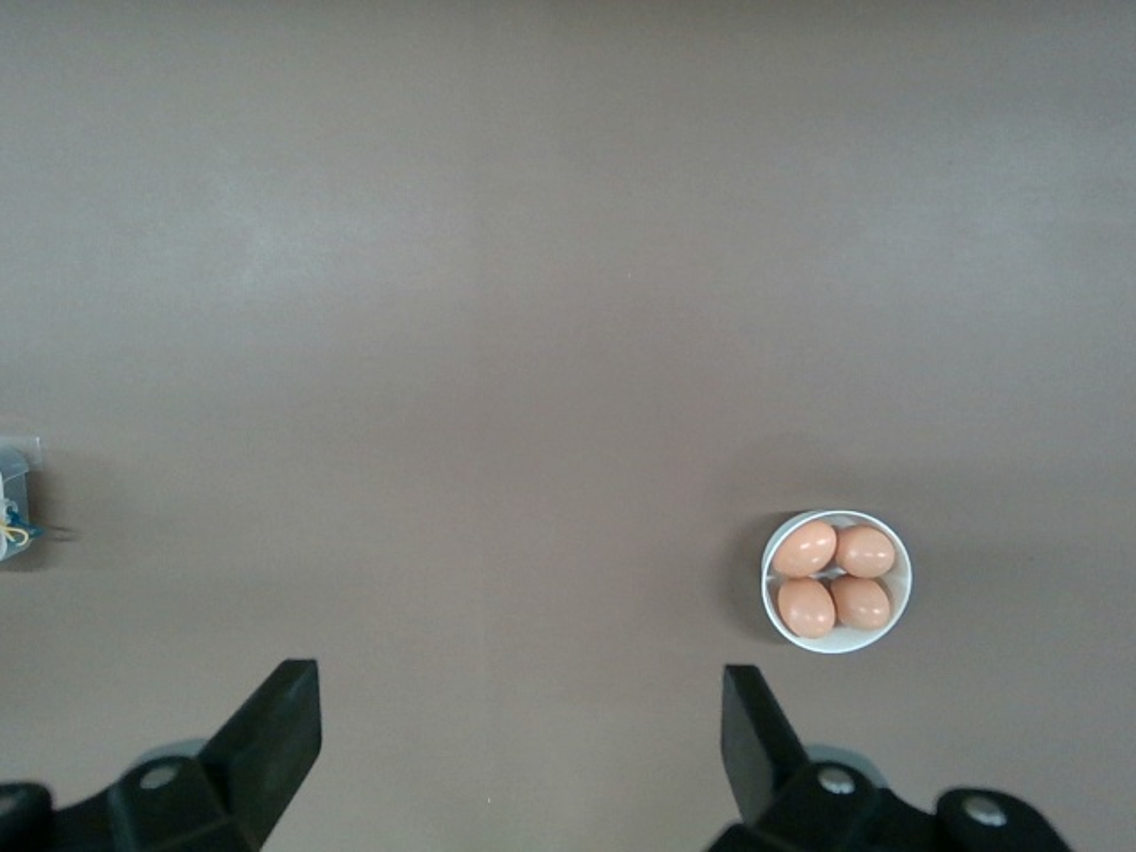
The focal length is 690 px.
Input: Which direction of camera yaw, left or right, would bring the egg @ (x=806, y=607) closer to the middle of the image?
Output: Right
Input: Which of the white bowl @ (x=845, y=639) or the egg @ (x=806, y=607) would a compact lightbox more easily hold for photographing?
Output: The egg
